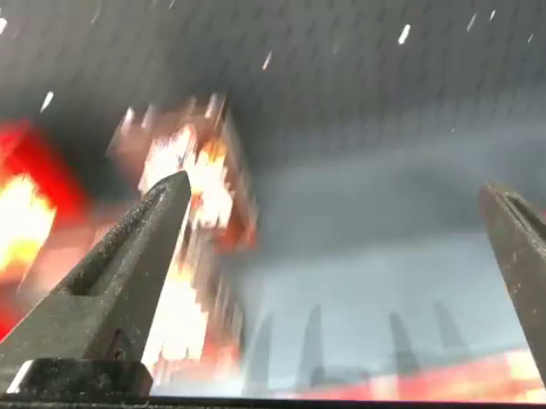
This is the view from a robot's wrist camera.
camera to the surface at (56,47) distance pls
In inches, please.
15.0 inches.

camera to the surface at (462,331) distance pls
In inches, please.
11.4 inches.

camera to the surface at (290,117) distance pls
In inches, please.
17.8 inches.

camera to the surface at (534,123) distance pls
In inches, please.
18.7 inches.

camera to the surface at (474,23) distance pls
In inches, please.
15.5 inches.

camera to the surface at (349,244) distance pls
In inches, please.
14.9 inches.

